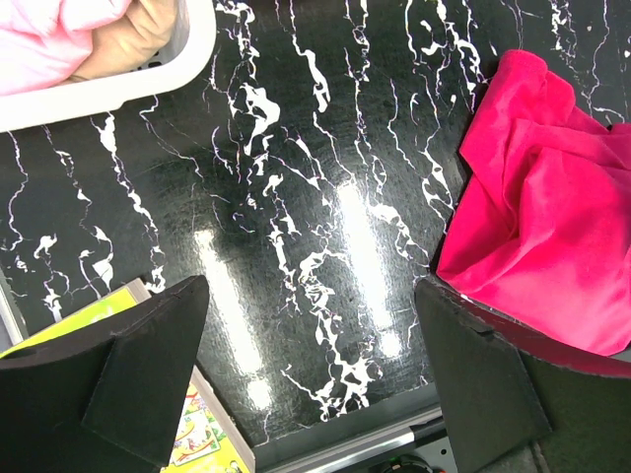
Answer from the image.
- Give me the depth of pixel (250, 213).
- approx. 13.0 inches
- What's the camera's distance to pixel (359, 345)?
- approx. 14.2 inches
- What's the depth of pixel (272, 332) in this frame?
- approx. 13.6 inches
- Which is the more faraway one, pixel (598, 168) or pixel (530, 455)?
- pixel (598, 168)
